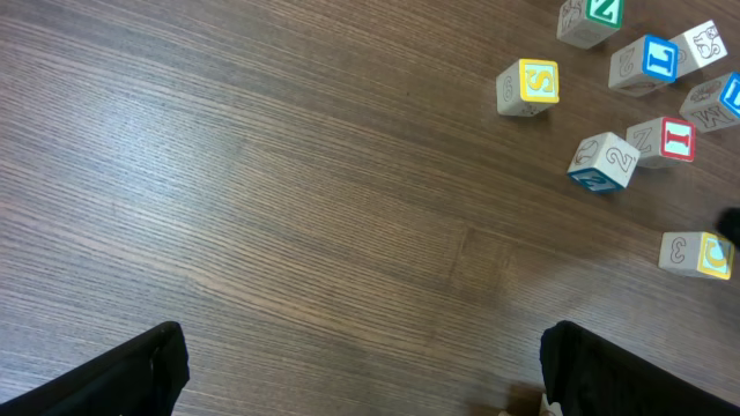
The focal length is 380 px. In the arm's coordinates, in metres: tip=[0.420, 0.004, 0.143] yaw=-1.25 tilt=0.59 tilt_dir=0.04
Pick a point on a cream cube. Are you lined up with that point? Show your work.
Cream cube: pixel (527, 84)
Going straight down, the gripper lands at: (326, 284)
Error right in the image ≈ 0.130 m
Error up in the image ≈ 0.136 m
Image right, in the arm's axes = (cos(yaw), sin(yaw)) = (cos(-1.25), sin(-1.25)) = (0.315, -0.949)
Image up, in the arm's axes = (-sin(yaw), cos(yaw)) = (0.949, 0.315)
Move = error right × image right + error up × image up = 0.130 × (0.315, -0.949) + 0.136 × (0.949, 0.315) = (0.170, -0.081) m
New position = tip + move = (0.420, 0.004) + (0.170, -0.081) = (0.590, -0.077) m
Length of the move = √(0.170² + (-0.081)²) = 0.188 m
Lined up (within 0.02 m)? 0.188 ≥ 0.02, so no
